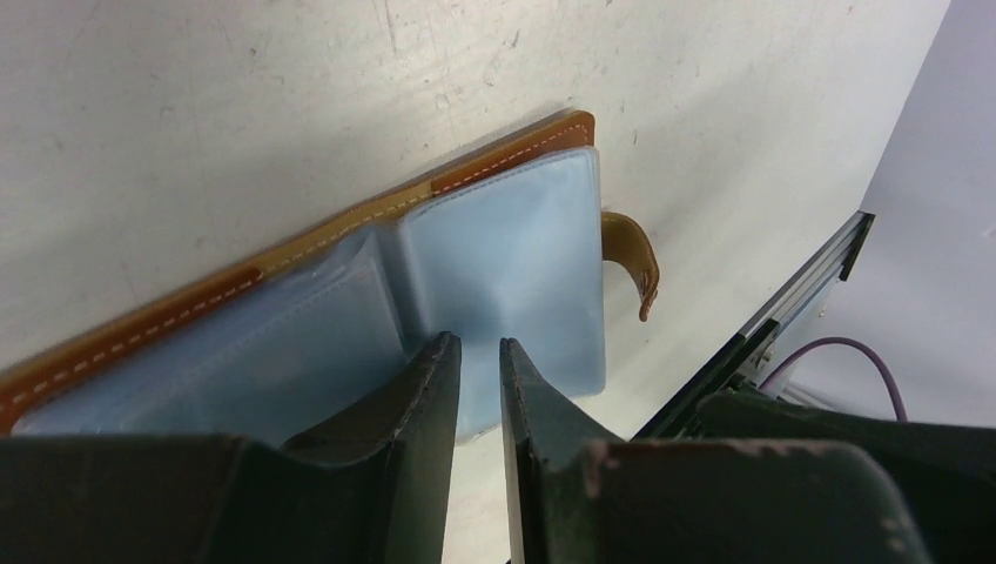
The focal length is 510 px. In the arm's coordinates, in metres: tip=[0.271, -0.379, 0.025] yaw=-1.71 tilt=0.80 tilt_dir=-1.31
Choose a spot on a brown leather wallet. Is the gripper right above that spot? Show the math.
Brown leather wallet: pixel (74, 361)
Spot straight below the gripper: (468, 339)
Gap right in the image ≈ -0.084 m
Gap up in the image ≈ 0.038 m (as if seen from straight overhead; perspective puts the point's pixel below the landing spot)
Image right, in the arm's axes = (cos(yaw), sin(yaw)) = (cos(-1.71), sin(-1.71)) = (-0.139, -0.990)
Image up, in the arm's axes = (-sin(yaw), cos(yaw)) = (0.990, -0.139)
Move = gap right * image right + gap up * image up = -0.084 * (-0.139, -0.990) + 0.038 * (0.990, -0.139) = (0.049, 0.078) m
Target = tip + move = (0.271, -0.379) + (0.049, 0.078) = (0.320, -0.301) m
Length of the move = sqrt(0.049^2 + 0.078^2) = 0.092 m
Lined up (within 0.02 m)? 0.092 >= 0.02, so no
